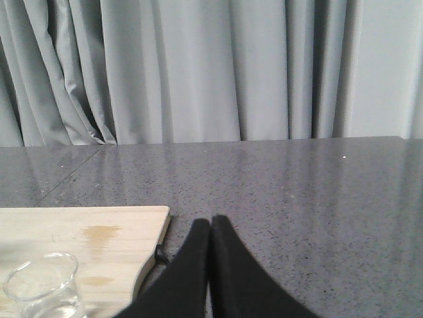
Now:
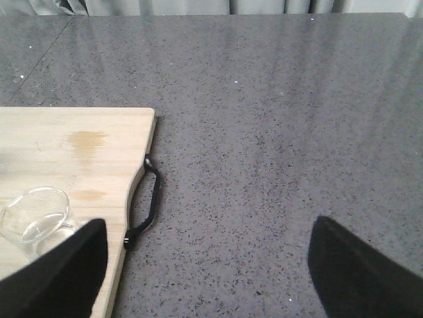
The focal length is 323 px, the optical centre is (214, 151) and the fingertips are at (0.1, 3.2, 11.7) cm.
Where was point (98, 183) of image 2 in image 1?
[107, 270]
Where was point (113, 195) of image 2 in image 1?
[120, 281]
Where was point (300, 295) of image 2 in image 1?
out of view
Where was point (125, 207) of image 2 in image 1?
[132, 293]
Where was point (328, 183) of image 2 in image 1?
[349, 274]
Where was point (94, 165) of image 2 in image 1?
[105, 254]
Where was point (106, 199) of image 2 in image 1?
[113, 284]
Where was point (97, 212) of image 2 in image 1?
[102, 297]
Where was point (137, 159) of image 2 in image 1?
[149, 249]
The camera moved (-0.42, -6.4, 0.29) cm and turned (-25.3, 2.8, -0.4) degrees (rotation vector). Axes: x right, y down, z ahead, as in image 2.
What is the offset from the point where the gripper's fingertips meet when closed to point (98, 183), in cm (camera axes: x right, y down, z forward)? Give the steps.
Match in image 1: (107, 270)
Lens distortion: small
Without the rotation = (107, 270) rotated by (25.3, -2.8, 0.4) degrees = (96, 122)
Parallax in y = 122 − 183 = -61 px
Pixels from centre = 122 − 151 = -29 px
Depth = (focal length × move down − pixels from centre × move ahead) ÷ parallax = (323 × (-6.4) − (-29) × 0.29) ÷ (-61) = (-2067.2 − (-8.41)) ÷ (-61) = -2058.79 ÷ (-61) = 33.8 cm
Right of the camera ≈ -12.0 cm
Down from the camera ≈ 3.2 cm
Offset = (right, down, depth) − fingertips = (-12.0, 3.2, 33.8) − (0.1, 3.2, 11.7) = (-12.1, 0.0, 22.1) cm
Between the fingers? no
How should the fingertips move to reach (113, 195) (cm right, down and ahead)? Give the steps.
Match in image 1: (120, 281)
Lens distortion: small
Without the rotation = (120, 281) rotated by (25.3, -2.8, 0.4) degrees = (109, 132)
Parallax in y = 132 − 195 = -63 px
Pixels from centre = 132 − 151 = -19 px
Depth = (focal length × move down − pixels from centre × move ahead) ÷ parallax = (323 × (-6.4) − (-19) × 0.29) ÷ (-63) = (-2067.2 − (-5.51)) ÷ (-63) = -2061.69 ÷ (-63) = 32.7 cm
Right of the camera = (x − centre x) × depth ÷ focal length = (113 − 214) × 32.7 ÷ 323 = -10.2 cm
Down from the camera = (y − centre y) × depth ÷ focal length = (195 − 151) × 32.7 ÷ 323 = 4.5 cm
Offset = (right, down, depth) − fingertips = (-10.2, 4.5, 32.7) − (0.1, 3.2, 11.7) = (-10.3, 1.3, 21.0) cm
Between the fingers? no
